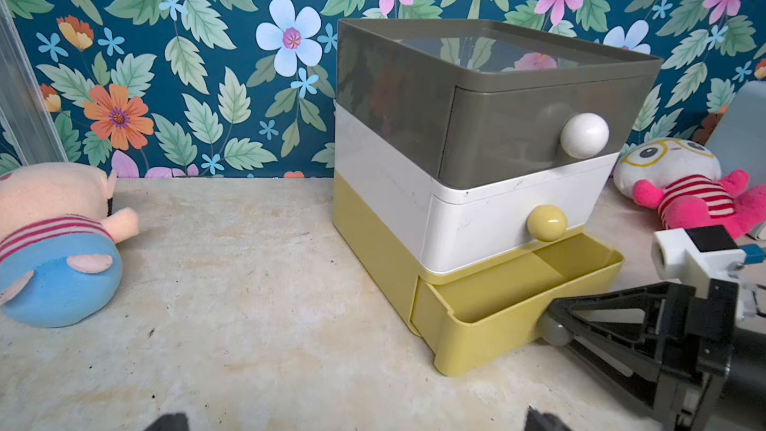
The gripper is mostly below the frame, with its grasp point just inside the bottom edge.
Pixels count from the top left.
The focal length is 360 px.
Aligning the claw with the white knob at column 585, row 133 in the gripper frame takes 149 millimeters to the right and 32 millimeters up.
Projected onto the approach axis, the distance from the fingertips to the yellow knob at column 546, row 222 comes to 190 millimeters.
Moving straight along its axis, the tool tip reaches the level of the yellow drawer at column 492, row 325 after 150 millimeters.
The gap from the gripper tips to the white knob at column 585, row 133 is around 235 millimeters.
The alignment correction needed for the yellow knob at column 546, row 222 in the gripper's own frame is 144 millimeters to the right and 36 millimeters down.
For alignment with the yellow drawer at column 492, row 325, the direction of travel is right.
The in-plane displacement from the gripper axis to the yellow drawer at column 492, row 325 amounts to 99 millimeters to the right and 98 millimeters down.
